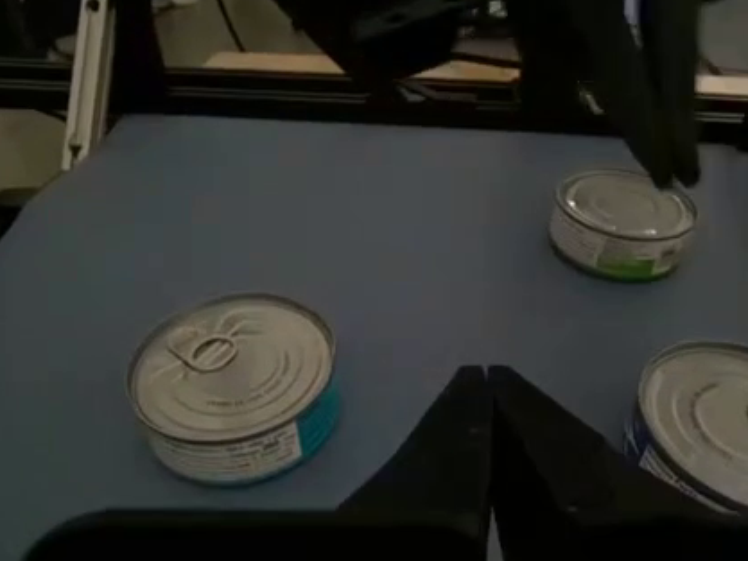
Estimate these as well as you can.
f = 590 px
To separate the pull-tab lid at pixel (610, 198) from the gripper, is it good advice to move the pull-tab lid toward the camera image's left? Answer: No
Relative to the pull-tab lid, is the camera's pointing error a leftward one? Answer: Yes
